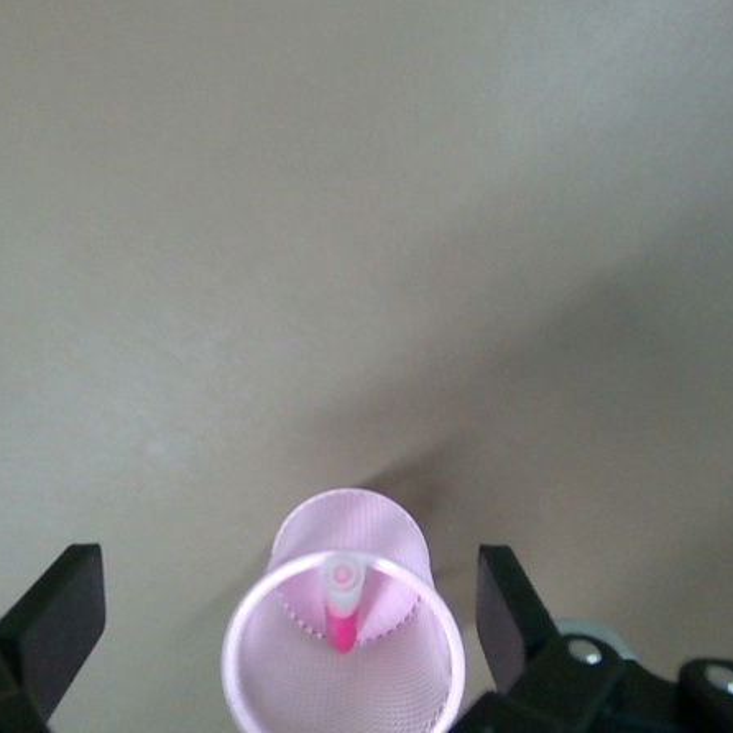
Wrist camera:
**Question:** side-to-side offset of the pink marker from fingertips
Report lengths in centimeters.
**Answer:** 1.5 centimeters right

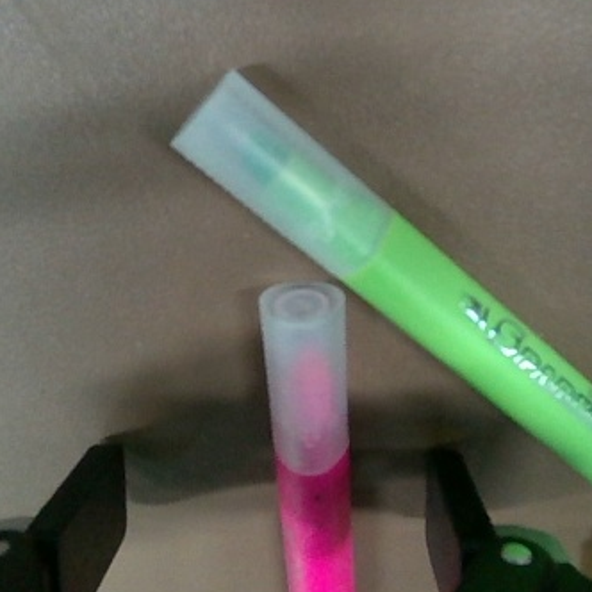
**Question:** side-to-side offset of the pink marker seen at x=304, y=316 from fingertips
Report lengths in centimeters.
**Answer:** 0.8 centimeters right

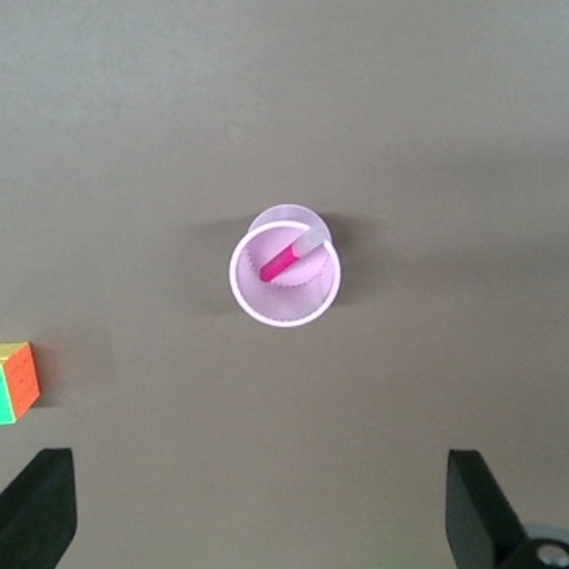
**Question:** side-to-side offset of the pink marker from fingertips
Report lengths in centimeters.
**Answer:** 2.0 centimeters right

